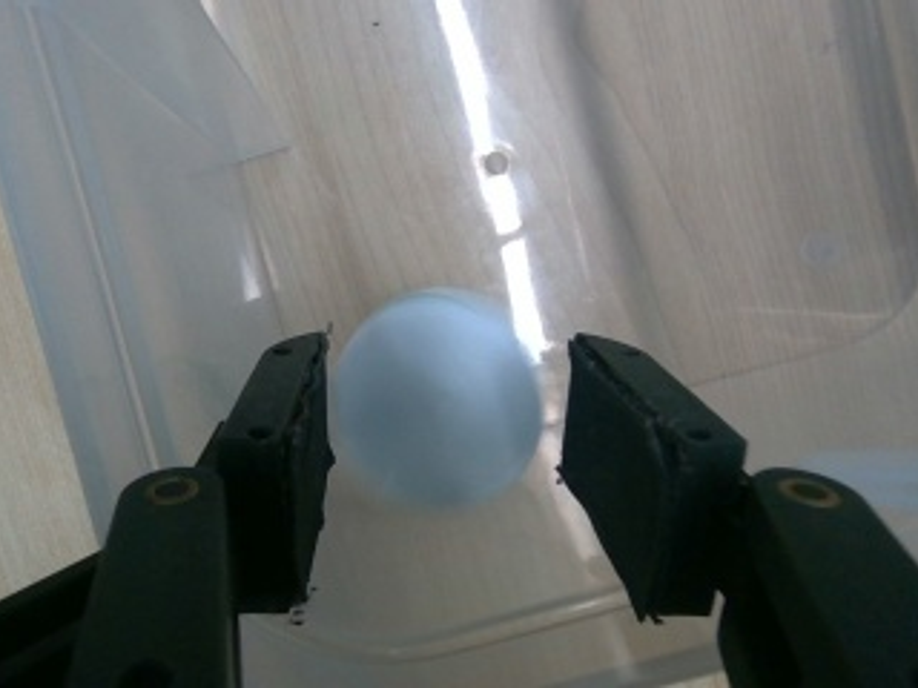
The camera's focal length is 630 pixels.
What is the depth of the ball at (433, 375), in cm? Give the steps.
Actual size ~ 6.0 cm
Edges: (421, 290), (452, 506)
Size in the image = sqrt((452 - 421)**2 + (506 - 290)**2) = 218 px
Distance from the camera = focal length * actual size / size in the image = 630 * 6.0 / 218 = 17.3 cm
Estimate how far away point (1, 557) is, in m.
0.177
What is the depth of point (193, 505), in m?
0.066
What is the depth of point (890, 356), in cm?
17.2
